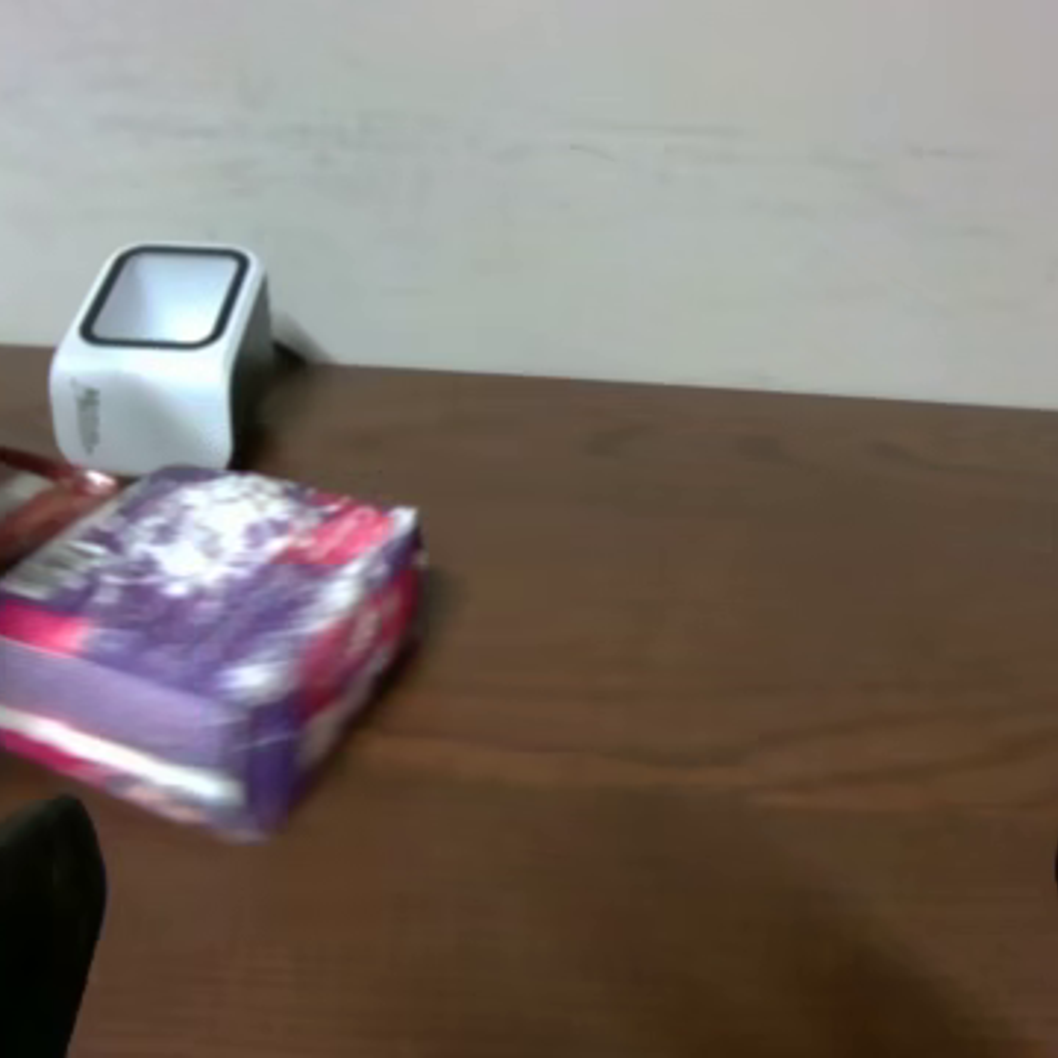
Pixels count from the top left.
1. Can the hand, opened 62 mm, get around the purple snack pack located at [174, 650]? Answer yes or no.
no
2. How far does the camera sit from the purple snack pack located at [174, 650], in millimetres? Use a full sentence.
Looking through the camera, the purple snack pack located at [174, 650] is about 280 mm away.
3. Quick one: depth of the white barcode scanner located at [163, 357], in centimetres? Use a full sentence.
The camera is separated from the white barcode scanner located at [163, 357] by 45.5 cm.
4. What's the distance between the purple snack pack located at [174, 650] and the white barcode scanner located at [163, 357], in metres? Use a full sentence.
The segment joining the purple snack pack located at [174, 650] and the white barcode scanner located at [163, 357] has a length of 0.224 m.
